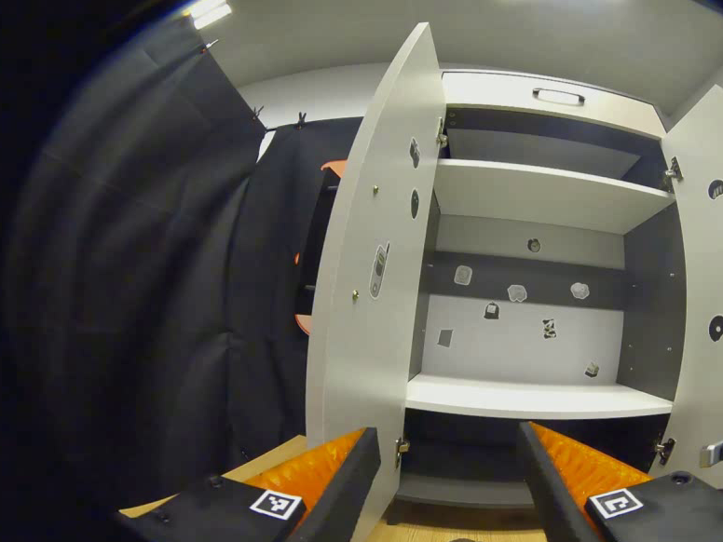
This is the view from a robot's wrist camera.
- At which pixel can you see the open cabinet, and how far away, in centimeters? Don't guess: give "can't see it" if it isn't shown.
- (533, 397), 41.3 cm
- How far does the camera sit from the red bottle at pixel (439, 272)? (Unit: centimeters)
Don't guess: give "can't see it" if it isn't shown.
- can't see it
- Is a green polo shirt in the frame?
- no
